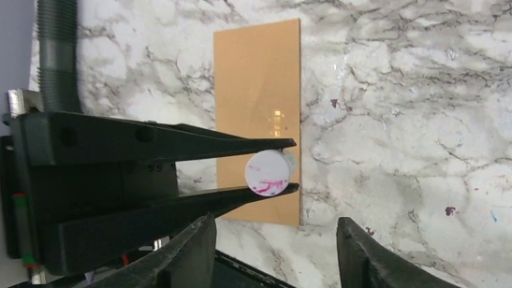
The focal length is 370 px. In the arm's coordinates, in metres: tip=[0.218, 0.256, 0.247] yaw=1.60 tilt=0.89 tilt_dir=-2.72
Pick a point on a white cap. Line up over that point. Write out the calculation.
White cap: at (270, 168)
Where the gripper would land: (389, 182)
Offset right in the picture ≈ -0.017 m
Offset up in the picture ≈ 0.022 m
Picture right, in the arm's axes = (cos(yaw), sin(yaw)) = (cos(1.60), sin(1.60)) = (-0.029, 1.000)
Picture up, in the arm's axes = (-sin(yaw), cos(yaw)) = (-1.000, -0.029)
Move = offset right × picture right + offset up × picture up = -0.017 × (-0.029, 1.000) + 0.022 × (-1.000, -0.029) = (-0.022, -0.018) m
New position = tip + move = (0.218, 0.256) + (-0.022, -0.018) = (0.196, 0.238) m
Distance to move = √((-0.022)² + (-0.018)²) = 0.028 m
Lined up to begin with (within 0.02 m)? 0.028 ≥ 0.02, so no
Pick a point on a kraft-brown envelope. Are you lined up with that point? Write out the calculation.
Kraft-brown envelope: at (256, 58)
Where the gripper would land: (389, 182)
Offset right in the picture ≈ -0.141 m
Offset up in the picture ≈ 0.135 m
Picture right, in the arm's axes = (cos(yaw), sin(yaw)) = (cos(1.60), sin(1.60)) = (-0.029, 1.000)
Picture up, in the arm's axes = (-sin(yaw), cos(yaw)) = (-1.000, -0.029)
Move = offset right × picture right + offset up × picture up = -0.141 × (-0.029, 1.000) + 0.135 × (-1.000, -0.029) = (-0.131, -0.145) m
New position = tip + move = (0.218, 0.256) + (-0.131, -0.145) = (0.087, 0.111) m
Distance to move = √((-0.131)² + (-0.145)²) = 0.195 m
Lined up (within 0.02 m)? 0.195 ≥ 0.02, so no
